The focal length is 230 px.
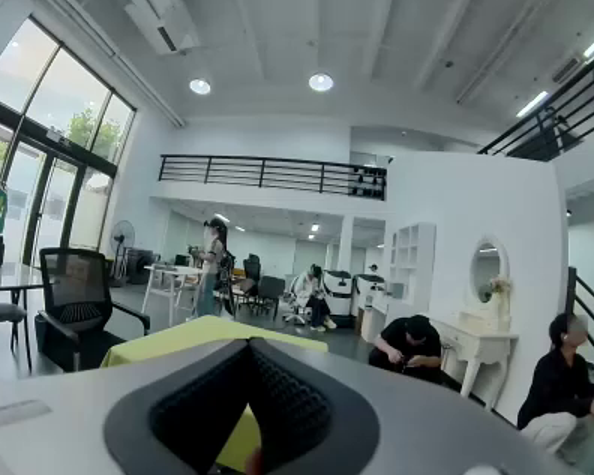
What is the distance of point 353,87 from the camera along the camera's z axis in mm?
5417

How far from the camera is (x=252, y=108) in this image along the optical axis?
224.27 inches

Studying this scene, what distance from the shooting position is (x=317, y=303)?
381.1cm

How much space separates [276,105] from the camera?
18.582 ft

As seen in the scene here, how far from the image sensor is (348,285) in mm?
4237
